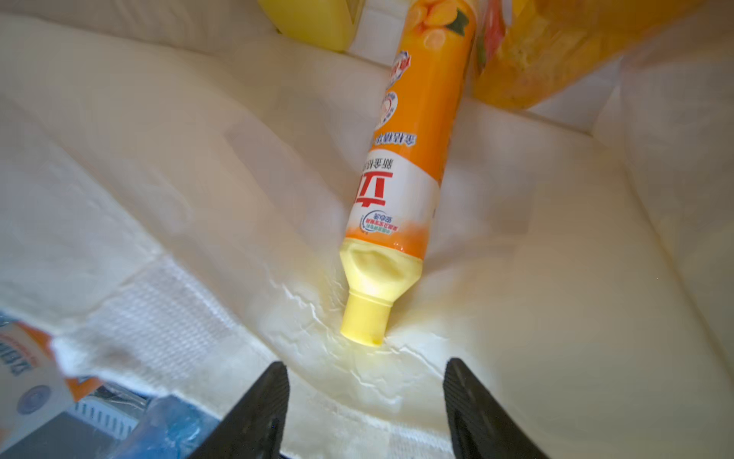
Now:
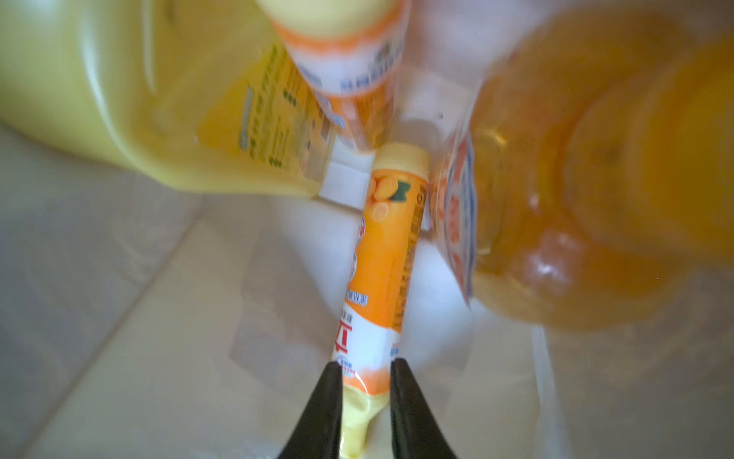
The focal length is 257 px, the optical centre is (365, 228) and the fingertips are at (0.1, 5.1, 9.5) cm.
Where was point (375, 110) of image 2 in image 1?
out of view
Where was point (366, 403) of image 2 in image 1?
[406, 269]
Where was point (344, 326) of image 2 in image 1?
[379, 175]
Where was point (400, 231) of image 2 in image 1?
[455, 68]
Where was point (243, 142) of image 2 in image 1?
out of view
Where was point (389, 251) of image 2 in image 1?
[443, 85]
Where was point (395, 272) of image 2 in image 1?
[447, 114]
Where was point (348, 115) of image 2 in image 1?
out of view
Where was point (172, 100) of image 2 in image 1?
out of view
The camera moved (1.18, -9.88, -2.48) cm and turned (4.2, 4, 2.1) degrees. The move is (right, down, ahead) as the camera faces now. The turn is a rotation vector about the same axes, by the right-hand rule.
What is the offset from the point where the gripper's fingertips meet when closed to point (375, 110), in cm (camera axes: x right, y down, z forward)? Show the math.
Same point in image 1: out of view, so can't triangulate
Estimated depth ≈ 13.6 cm
Right of the camera ≈ 0.5 cm
Down from the camera ≈ -5.8 cm
From the fingertips = (right, down, depth) - fingertips = (0.5, -5.8, 13.6) - (0.1, 5.1, 9.5) = (0.4, -10.9, 4.1) cm
Would the fingertips close on that exact spot? no
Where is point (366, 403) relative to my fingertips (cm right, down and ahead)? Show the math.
Same point in image 1: (406, 269)
Lens distortion: small
With the camera's turn undone = (406, 269) rotated by (-4.2, -4, -2.1) degrees = (390, 287)
Parallax in y = 287 - 403 = -116 px
Pixels from centre = 287 - 228 = 59 px
Depth = (focal length · move down - pixels from centre · move ahead) / parallax = (257 · (-9.88) - 59 · (-2.48)) / (-116) = (-2539.16 - (-146.32)) / (-116) = -2392.84 / (-116) = 20.6 cm
Right of the camera ≈ 0.1 cm
Down from the camera ≈ 13.2 cm
From the fingertips = (right, down, depth) - fingertips = (0.1, 13.2, 20.6) - (0.1, 5.1, 9.5) = (0.0, 8.1, 11.1) cm
Would the fingertips close on that exact spot? no
